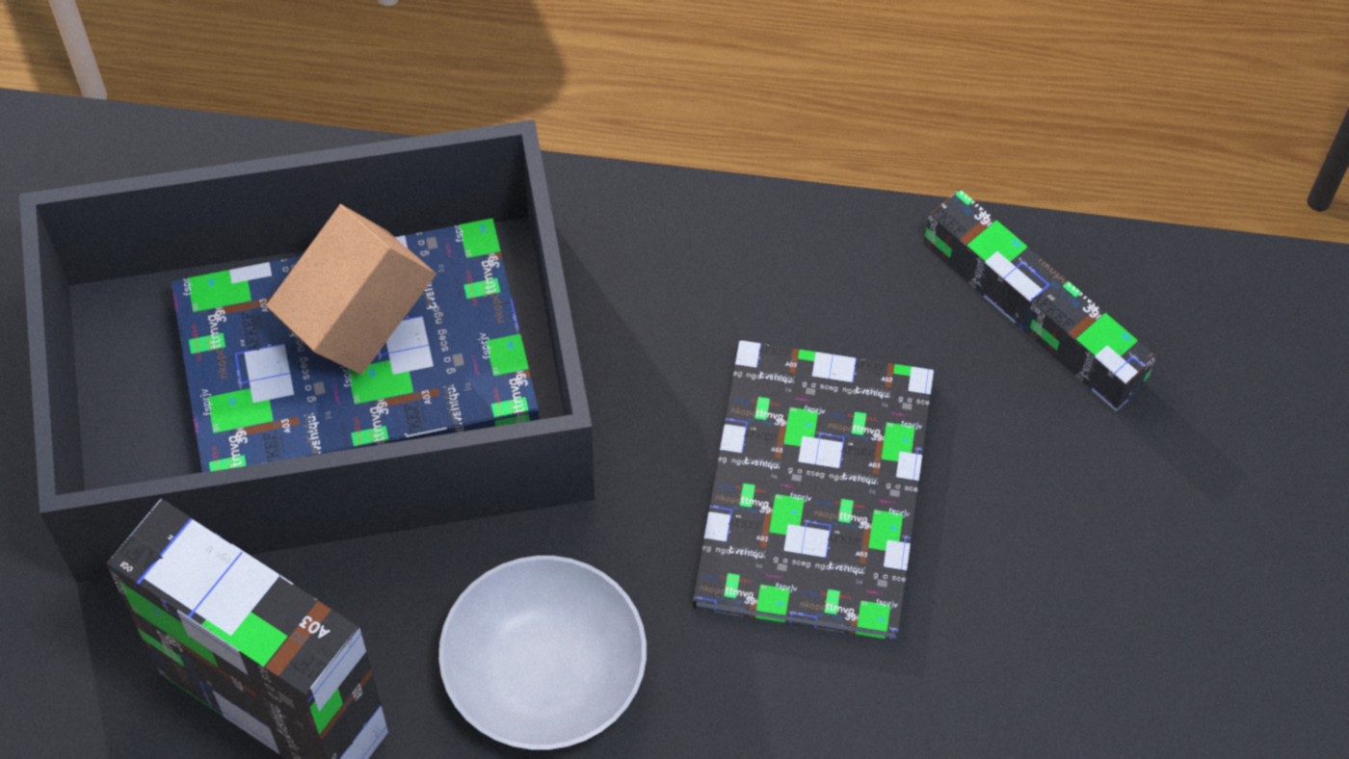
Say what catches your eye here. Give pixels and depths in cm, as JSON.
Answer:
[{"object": "bowl", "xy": [542, 652], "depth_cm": 171.5}, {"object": "box", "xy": [350, 290], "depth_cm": 171.2}]

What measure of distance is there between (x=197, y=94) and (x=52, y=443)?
1337mm

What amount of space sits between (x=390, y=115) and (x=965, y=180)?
2.296 feet

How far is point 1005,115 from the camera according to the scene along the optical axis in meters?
2.930

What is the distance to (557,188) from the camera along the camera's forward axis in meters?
1.903

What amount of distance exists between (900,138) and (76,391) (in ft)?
4.447

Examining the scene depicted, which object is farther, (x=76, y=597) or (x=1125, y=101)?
(x=1125, y=101)

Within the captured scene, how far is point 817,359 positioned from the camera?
1817 millimetres

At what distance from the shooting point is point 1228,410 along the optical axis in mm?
1817

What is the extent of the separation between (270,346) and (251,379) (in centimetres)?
3.1

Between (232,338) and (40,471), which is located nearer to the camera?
(40,471)

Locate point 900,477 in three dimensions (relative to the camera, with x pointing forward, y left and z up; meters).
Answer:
(1.771, -0.166, -0.072)

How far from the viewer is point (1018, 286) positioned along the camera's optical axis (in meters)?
1.813

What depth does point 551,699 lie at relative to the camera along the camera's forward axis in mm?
1698

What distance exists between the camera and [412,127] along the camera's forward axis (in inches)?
114.62

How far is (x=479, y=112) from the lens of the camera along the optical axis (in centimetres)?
292.3

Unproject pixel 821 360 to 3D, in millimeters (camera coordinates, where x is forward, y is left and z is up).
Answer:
(1816, -111, 14)

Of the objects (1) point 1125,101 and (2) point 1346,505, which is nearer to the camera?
(2) point 1346,505
